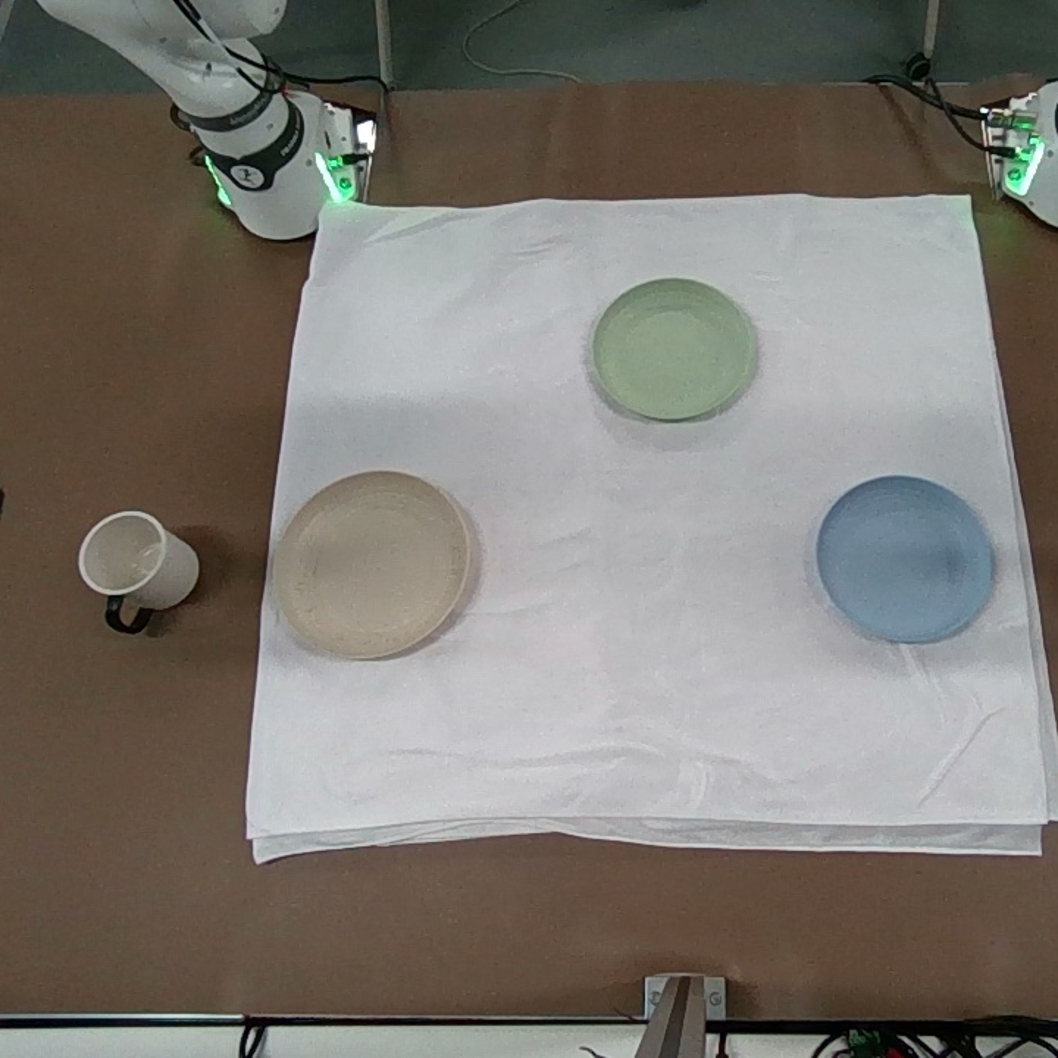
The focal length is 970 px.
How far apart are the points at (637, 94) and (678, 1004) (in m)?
1.155
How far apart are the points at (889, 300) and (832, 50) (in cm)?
151.7
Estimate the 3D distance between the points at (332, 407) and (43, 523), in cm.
36.6
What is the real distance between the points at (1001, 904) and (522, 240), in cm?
96.7
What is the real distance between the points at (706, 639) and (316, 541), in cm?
46.8
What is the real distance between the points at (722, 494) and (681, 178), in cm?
46.3
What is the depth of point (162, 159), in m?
1.346
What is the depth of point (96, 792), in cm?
104.5
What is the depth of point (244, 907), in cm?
100.1
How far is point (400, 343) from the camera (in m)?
1.220
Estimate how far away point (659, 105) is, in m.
1.350
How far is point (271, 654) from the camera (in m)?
1.084
